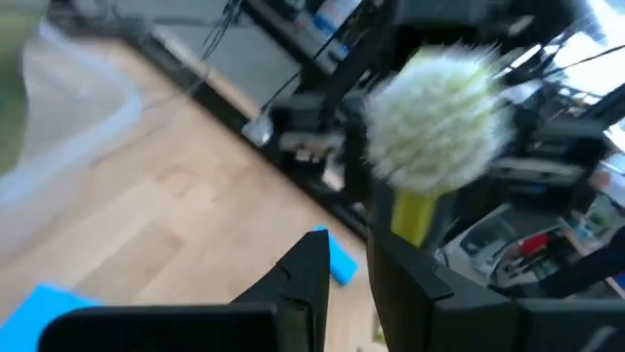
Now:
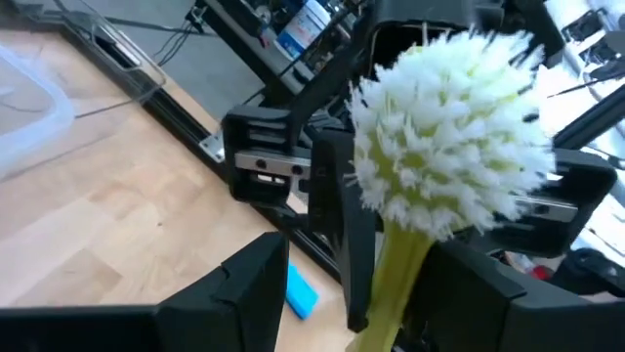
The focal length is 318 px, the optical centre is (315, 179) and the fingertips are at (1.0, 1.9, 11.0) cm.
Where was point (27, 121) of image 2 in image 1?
[106, 114]
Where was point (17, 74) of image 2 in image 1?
[94, 76]
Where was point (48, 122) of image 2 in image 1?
[121, 114]
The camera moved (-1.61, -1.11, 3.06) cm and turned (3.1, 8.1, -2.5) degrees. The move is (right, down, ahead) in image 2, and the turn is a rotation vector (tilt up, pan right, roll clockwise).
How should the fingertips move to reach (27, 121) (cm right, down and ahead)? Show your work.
In image 1: (106, 114)
Lens distortion: small
Without the rotation = (106, 114) rotated by (-3.1, -8.1, 2.5) degrees = (41, 115)
Parallax in x = 41 - 27 = 14 px
Pixels from centre = 41 - 315 = -274 px
Depth = (focal length · move right - pixels from centre · move ahead) / parallax = (318 · (-1.61) - (-274) · 3.06) / 14 = (-511.98 - (-838.44)) / 14 = 326.46 / 14 = 23.3 cm
Right of the camera ≈ -21.4 cm
Down from the camera ≈ -4.3 cm
From the fingertips = (right, down, depth) - fingertips = (-21.4, -4.3, 23.3) - (1.0, 1.9, 11.0) = (-22.4, -6.2, 12.3) cm
If I closed now, would that point be between the fingertips? no
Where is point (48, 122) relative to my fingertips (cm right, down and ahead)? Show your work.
In image 1: (121, 114)
Lens distortion: small, but the parallax is too slight for a reliable depth
Depth ≈ 19.9 cm
Right of the camera ≈ -17.0 cm
Down from the camera ≈ -3.6 cm
From the fingertips = (right, down, depth) - fingertips = (-17.0, -3.6, 19.9) - (1.0, 1.9, 11.0) = (-18.0, -5.5, 8.9) cm
If I closed now, would that point be between the fingertips? no
